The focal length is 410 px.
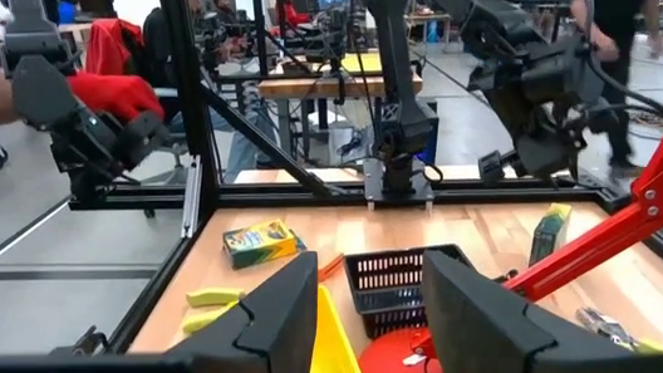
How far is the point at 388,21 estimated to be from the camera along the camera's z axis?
652 mm

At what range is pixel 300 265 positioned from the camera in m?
0.093

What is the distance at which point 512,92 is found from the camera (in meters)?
0.495

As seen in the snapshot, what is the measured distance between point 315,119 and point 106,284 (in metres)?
2.142

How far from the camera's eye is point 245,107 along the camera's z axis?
2.108 meters

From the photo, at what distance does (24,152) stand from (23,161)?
25.6 cm

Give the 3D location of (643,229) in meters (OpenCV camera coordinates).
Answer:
(0.219, 0.030, 0.281)

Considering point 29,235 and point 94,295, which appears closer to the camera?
point 94,295

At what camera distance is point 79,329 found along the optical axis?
5.379 feet

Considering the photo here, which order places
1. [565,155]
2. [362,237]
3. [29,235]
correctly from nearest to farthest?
[565,155]
[362,237]
[29,235]

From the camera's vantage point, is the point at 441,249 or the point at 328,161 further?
the point at 328,161

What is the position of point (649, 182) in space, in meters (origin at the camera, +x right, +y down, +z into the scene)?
(0.213, -0.002, 0.269)

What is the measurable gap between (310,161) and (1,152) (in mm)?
2777

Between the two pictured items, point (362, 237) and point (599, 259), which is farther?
point (362, 237)

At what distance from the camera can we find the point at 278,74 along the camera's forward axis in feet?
6.805

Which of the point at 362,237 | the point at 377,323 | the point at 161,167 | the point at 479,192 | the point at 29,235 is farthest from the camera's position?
the point at 161,167

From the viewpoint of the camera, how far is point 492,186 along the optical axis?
0.795 metres

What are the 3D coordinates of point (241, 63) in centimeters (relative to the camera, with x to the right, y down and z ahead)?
(-47.9, -65.7, 221.1)

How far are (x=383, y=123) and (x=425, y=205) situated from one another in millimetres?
170

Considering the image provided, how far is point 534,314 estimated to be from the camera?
68 mm

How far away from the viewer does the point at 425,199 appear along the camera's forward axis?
73.7 centimetres

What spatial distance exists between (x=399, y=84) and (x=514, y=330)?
0.655m

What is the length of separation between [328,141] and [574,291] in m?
2.667
